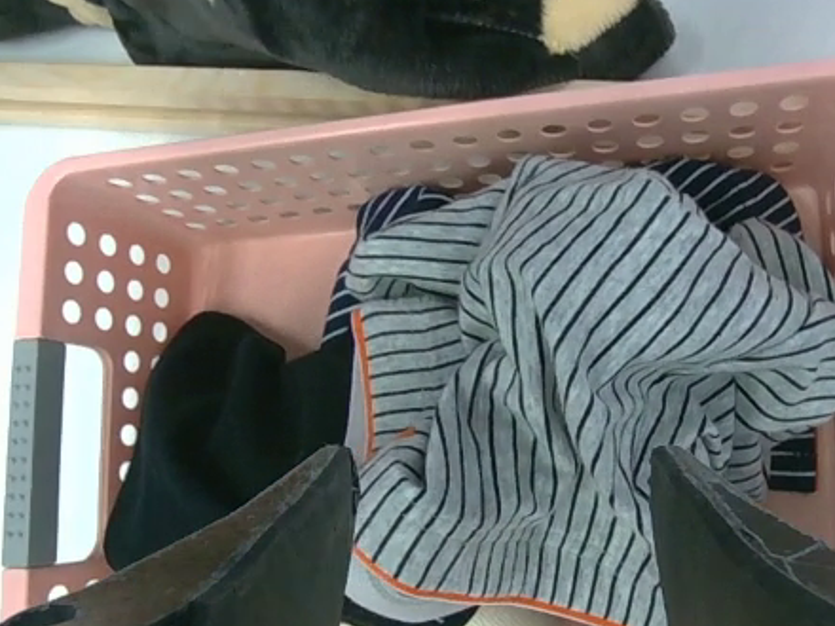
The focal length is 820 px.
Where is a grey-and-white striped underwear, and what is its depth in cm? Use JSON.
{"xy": [587, 332], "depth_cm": 20.8}
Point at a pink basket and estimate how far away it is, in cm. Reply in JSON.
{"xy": [202, 224], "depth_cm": 34.6}
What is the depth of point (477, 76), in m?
0.268
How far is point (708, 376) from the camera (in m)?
0.238
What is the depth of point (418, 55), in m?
0.254
